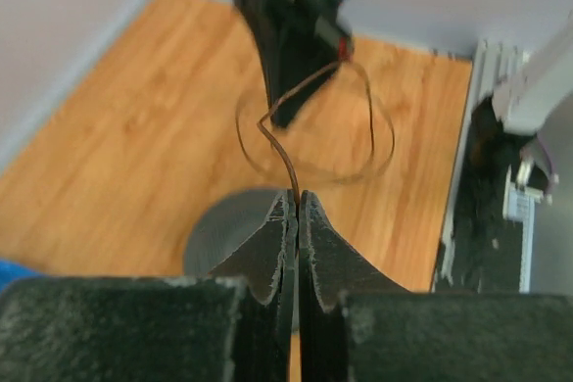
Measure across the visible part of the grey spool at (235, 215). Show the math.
True span ≈ 15.0 cm
Endpoints: (183, 265), (266, 188)
Apparent span = sqrt((266 - 183)^2 + (265 - 188)^2) = 113 px
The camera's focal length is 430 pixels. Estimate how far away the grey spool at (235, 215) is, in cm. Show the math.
Distance from the camera = focal length * true span / apparent span = 430 * 15.0 / 113 = 57.1 cm
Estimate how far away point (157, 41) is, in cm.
87.0
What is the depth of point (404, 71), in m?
0.825
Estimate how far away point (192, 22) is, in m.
0.904
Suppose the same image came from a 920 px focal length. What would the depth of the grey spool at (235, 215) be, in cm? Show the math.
Distance from the camera = focal length * true span / apparent span = 920 * 15.0 / 113 = 122.1 cm
